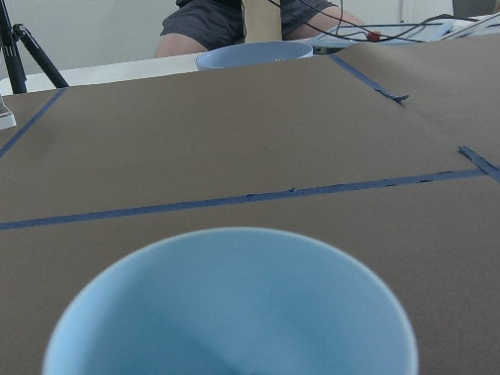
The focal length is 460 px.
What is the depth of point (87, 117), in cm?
54.7
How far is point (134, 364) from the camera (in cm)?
16.4
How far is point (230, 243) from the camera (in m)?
0.170
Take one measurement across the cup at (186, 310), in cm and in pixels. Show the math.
Physical size ≈ 10.4 cm
Edges: (66, 310), (403, 310)
Size in the image = 403 - 66 = 337 px
